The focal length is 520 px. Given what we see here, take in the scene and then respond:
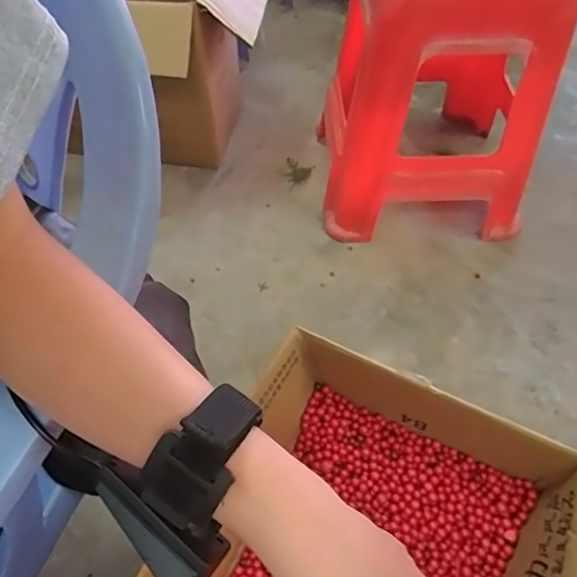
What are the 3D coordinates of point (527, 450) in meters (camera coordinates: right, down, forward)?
(0.188, 0.127, 0.431)

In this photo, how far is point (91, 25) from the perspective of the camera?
0.284m

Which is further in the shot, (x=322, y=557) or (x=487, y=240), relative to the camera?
(x=487, y=240)

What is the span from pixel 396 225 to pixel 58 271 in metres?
0.918

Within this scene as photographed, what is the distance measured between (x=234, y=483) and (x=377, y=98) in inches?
30.73

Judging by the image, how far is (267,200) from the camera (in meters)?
1.147

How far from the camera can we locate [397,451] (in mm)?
493

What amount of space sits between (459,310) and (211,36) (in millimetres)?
704

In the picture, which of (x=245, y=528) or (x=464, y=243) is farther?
(x=464, y=243)

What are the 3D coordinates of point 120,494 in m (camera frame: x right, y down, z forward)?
(-0.080, 0.098, 0.247)

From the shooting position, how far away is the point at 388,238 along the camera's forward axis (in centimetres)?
108.4

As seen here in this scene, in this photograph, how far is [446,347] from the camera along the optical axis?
0.962 metres

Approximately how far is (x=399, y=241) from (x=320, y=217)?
0.584ft

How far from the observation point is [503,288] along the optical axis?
1058 mm

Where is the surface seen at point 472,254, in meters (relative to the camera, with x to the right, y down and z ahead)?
(0.368, -0.069, 1.069)

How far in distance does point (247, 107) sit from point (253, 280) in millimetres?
558

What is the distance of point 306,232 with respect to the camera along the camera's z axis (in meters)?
1.101

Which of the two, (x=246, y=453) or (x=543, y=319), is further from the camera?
(x=543, y=319)

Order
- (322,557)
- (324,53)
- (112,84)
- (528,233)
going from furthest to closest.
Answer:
1. (324,53)
2. (528,233)
3. (112,84)
4. (322,557)

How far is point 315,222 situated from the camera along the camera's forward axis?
3.683ft

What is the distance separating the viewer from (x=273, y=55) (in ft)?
4.786

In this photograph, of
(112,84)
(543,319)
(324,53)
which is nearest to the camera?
(112,84)

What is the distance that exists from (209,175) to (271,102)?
31.2 centimetres
